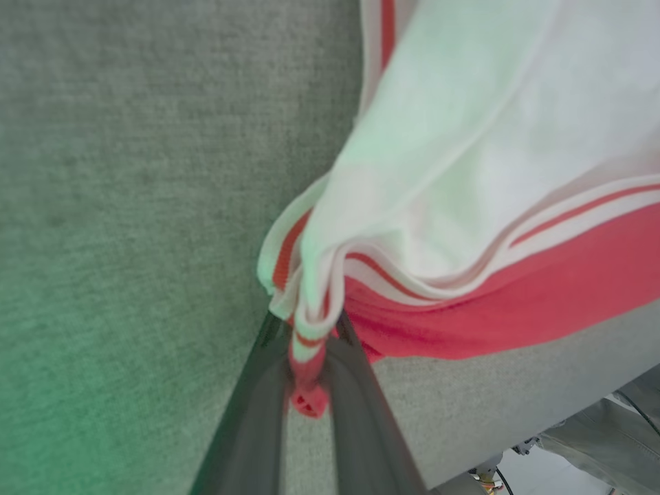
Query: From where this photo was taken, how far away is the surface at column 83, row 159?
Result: I'd say 60 mm.
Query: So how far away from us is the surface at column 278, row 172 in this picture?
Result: Maybe 80 mm.
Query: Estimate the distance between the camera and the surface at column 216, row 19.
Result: Roughly 60 mm from the viewpoint.
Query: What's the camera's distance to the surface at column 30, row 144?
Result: Close to 56 mm.
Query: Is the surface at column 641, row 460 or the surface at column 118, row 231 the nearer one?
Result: The surface at column 118, row 231 is closest.
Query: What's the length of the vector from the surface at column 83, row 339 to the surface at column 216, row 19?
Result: Estimated: 75 mm.
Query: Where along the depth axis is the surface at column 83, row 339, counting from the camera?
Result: It's about 75 mm away.
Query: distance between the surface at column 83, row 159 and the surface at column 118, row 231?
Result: Around 16 mm.
